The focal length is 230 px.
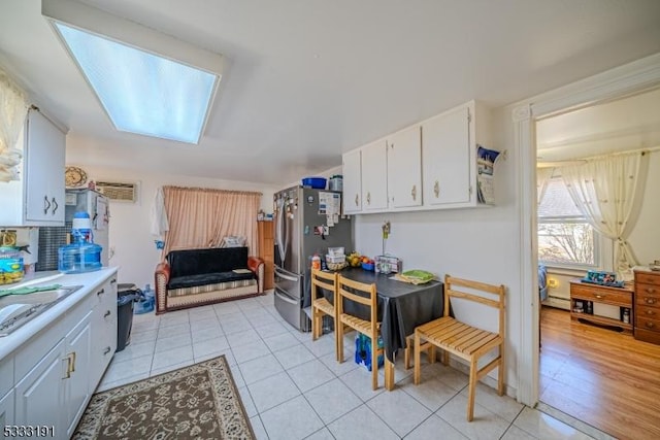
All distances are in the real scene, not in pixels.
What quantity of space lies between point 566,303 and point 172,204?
6686mm

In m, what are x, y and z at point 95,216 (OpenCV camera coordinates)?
(-2.44, -0.03, 2.41)

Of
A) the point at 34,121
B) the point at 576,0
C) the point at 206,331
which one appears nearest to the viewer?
the point at 576,0

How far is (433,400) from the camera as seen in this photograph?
5.71 ft

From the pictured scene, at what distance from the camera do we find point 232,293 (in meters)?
4.03

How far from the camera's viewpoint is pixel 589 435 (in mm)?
1439

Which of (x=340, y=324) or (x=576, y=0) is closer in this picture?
(x=576, y=0)

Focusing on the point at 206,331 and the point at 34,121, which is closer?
the point at 34,121

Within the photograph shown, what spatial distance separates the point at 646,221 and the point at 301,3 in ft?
15.2

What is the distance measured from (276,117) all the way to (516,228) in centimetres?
210

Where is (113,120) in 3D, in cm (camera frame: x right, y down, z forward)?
(-172, -80, 184)

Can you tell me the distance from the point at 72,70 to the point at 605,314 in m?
5.60

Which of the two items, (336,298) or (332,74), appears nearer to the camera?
(332,74)

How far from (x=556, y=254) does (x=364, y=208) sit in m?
3.51

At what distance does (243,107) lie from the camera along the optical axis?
1802 millimetres

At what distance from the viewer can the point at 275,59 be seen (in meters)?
1.27

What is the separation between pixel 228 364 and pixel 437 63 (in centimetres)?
290

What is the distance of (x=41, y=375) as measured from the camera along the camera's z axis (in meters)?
1.07

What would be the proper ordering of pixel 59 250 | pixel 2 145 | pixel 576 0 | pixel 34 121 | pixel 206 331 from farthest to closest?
pixel 206 331 > pixel 59 250 > pixel 34 121 > pixel 2 145 > pixel 576 0

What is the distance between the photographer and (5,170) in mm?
1418

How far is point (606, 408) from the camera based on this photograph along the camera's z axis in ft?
5.41

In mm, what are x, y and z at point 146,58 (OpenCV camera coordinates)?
(-936, -828, 1182)

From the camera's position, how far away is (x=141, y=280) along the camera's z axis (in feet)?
13.4
